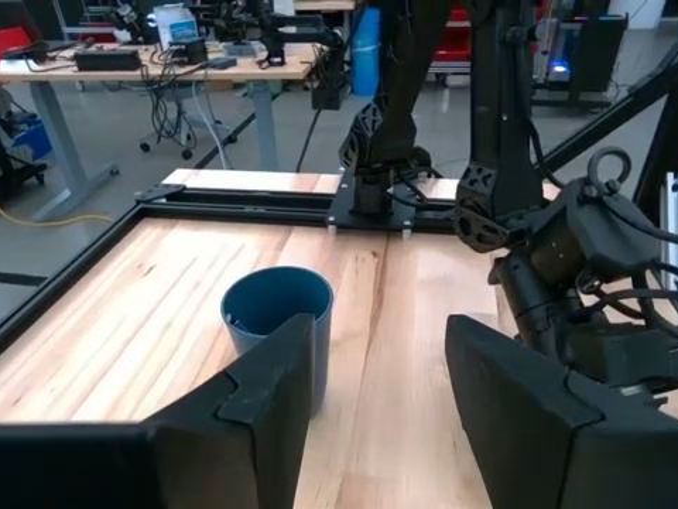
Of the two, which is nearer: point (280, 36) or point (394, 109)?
point (394, 109)

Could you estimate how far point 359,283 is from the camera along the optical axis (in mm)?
584

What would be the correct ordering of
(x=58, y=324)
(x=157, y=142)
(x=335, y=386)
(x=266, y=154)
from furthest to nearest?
(x=157, y=142) > (x=266, y=154) > (x=58, y=324) > (x=335, y=386)

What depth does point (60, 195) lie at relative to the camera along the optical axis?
2.898m

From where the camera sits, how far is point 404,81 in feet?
1.666

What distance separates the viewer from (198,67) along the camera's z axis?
2095 millimetres

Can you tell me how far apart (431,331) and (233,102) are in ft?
13.418

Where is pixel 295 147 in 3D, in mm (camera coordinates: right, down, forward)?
(-312, -771, 3318)

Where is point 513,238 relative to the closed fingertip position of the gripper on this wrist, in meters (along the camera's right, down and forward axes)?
(0.137, -0.034, 0.277)

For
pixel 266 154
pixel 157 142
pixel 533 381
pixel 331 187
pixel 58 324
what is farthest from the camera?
pixel 157 142

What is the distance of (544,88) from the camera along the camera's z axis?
4295 millimetres

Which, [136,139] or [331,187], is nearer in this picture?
[331,187]

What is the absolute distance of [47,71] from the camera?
2121 mm

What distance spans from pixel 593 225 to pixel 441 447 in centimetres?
21.7

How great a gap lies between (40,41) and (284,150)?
152.0 centimetres

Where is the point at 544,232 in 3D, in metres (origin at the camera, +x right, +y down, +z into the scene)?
(0.163, -0.017, 0.360)

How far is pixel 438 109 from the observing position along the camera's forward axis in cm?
415.8

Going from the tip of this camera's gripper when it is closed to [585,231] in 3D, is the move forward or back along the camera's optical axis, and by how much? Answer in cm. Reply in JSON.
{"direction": "forward", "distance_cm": 21.0}

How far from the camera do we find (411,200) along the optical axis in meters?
0.708

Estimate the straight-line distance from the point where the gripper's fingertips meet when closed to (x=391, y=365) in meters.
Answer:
0.371

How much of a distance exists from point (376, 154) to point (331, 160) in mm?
2531

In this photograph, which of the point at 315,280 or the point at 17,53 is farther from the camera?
the point at 17,53

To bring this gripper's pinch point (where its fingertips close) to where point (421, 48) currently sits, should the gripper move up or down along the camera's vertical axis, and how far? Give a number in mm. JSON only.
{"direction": "up", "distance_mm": 232}

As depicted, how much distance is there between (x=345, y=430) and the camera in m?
0.405

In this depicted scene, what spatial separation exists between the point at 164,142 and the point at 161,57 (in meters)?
1.623

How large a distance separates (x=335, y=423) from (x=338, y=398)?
2.9 centimetres

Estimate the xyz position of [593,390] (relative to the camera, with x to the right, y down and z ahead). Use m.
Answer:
(0.038, 0.020, 0.067)
